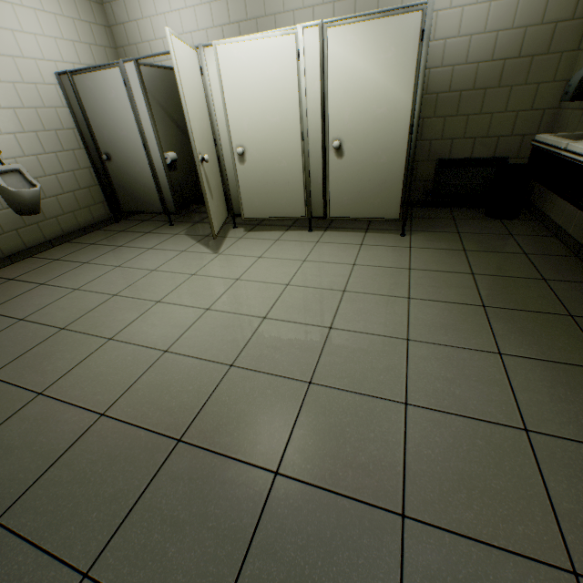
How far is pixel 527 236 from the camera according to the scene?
3.05 metres

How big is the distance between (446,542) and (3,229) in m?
4.88

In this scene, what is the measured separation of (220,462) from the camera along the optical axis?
1283 millimetres

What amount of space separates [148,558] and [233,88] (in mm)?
3617

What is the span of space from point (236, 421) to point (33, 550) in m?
0.83

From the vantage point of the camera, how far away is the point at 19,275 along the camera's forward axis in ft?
10.6

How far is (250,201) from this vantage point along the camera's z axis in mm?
3598

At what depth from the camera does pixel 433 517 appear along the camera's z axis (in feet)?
3.45

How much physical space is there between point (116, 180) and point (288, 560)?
4891mm

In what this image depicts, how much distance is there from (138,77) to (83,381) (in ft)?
11.4

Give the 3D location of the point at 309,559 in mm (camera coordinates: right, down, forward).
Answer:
(60, 902, 980)

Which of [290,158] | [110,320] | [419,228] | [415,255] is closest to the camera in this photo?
[110,320]

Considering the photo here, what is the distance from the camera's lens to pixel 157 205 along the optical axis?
4266mm

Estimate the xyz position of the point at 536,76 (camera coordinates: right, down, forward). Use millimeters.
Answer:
(2653, -2318, 3150)

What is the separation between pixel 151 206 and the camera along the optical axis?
4305 mm

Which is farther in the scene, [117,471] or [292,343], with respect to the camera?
[292,343]

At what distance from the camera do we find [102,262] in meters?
3.35

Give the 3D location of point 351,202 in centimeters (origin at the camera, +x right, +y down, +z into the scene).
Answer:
(68, -101, 332)

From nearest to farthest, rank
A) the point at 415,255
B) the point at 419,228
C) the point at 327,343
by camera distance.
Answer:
the point at 327,343
the point at 415,255
the point at 419,228

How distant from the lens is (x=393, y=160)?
2.96 meters

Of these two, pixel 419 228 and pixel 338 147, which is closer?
pixel 338 147

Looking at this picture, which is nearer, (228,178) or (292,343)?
(292,343)

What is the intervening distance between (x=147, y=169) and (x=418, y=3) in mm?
3496
